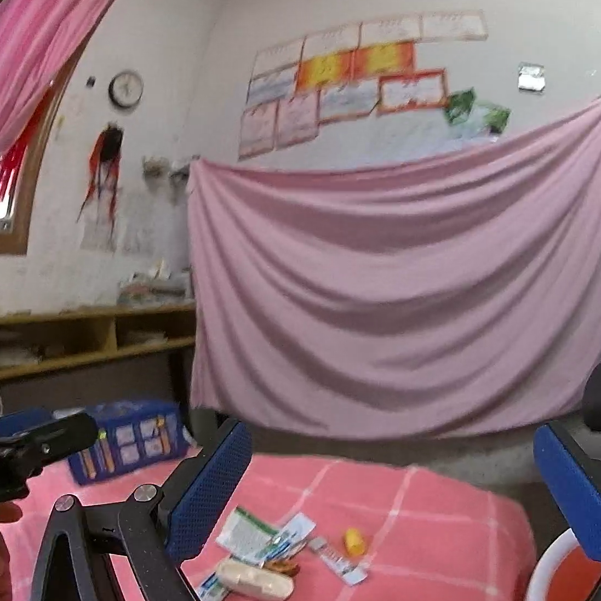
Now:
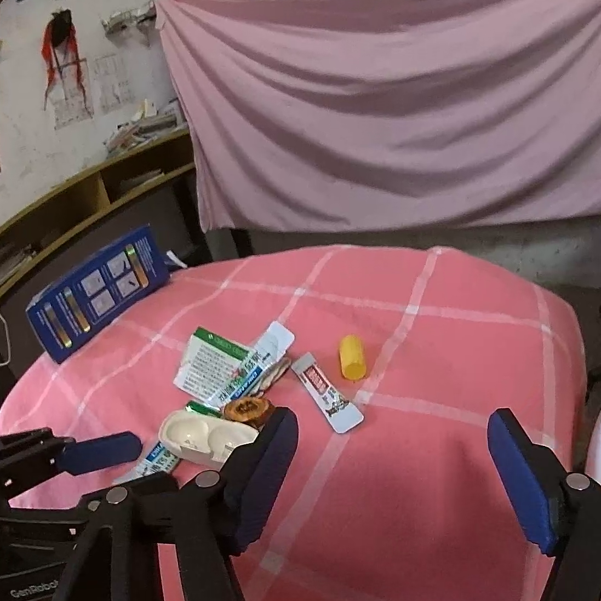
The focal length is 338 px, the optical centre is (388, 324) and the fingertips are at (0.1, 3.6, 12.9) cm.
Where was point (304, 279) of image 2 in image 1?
[310, 483]
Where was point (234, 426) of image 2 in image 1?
[273, 575]
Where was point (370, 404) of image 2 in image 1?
[369, 569]
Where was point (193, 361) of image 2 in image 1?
[233, 529]
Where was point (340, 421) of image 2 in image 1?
[349, 578]
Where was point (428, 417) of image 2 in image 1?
[410, 578]
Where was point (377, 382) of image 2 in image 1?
[373, 557]
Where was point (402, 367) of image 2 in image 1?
[389, 549]
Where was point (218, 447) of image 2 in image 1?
[264, 584]
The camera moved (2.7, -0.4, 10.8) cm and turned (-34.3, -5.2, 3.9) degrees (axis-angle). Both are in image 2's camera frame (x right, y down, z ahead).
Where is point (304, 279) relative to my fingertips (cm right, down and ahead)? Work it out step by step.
Match in image 1: (310, 483)
Lens distortion: too large to triangulate
Depth by eye ≈ 31.3 cm
Right of the camera ≈ -8.0 cm
Down from the camera ≈ -4.3 cm
Offset = (right, down, depth) - fingertips = (-8.0, -4.3, 31.3) - (0.1, 3.6, 12.9) = (-8.1, -7.9, 18.4) cm
Is that point where the fingertips would close? no
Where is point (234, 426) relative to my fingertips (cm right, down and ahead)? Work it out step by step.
Match in image 1: (273, 575)
Lens distortion: noticeable, but triangulation still works here
Corrected for the turn = (273, 575) rotated by (34.3, 5.2, -3.9) degrees = (333, 340)
Parallax in x = 333 - 234 = 99 px
Pixels from centre = 333 - 388 = -55 px
Depth = (focal length * move right - pixels from centre * move ahead) / parallax = (338 * 2.7 - (-55) * 10.8) / 99 = (912.6 - (-594)) / 99 = 1506.6 / 99 = 15.2 cm
Right of the camera ≈ -7.7 cm
Down from the camera ≈ 5.2 cm
Offset = (right, down, depth) - fingertips = (-7.7, 5.2, 15.2) - (0.1, 3.6, 12.9) = (-7.8, 1.6, 2.3) cm
Is that point where the fingertips would close? no
